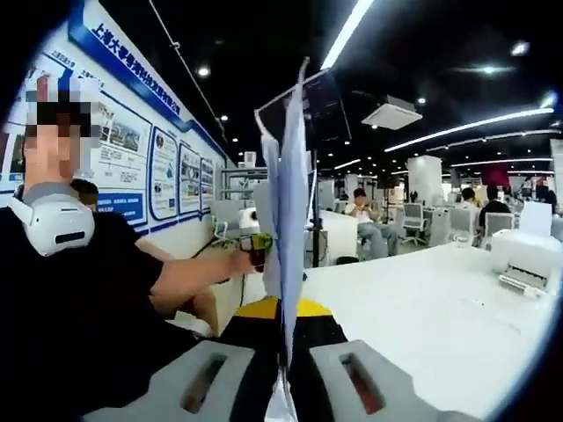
### Estimate the distance from the camera to pixel (398, 327).
(a) 0.45 m
(b) 0.28 m
b

### Please report the distance between the lens and pixel (160, 148).
(a) 1.77 m
(b) 3.87 m
(c) 0.37 m
(d) 0.81 m
a

### Is pixel (234, 203) located more distant from the camera compared to pixel (169, 242)?
(a) Yes
(b) No
a

### Pixel (364, 115) and pixel (391, 192): which of them is farther from the lens?
(a) pixel (391, 192)
(b) pixel (364, 115)
a

### Estimate the true distance between pixel (391, 192) and pixel (398, 327).
(a) 2.53 m
(b) 3.56 m
(c) 1.80 m
(d) 5.00 m
d

### How far away does pixel (355, 86) sit from the point where this was shot?
(a) 1.16 m
(b) 4.39 m
(c) 2.26 m
(d) 8.54 m
c

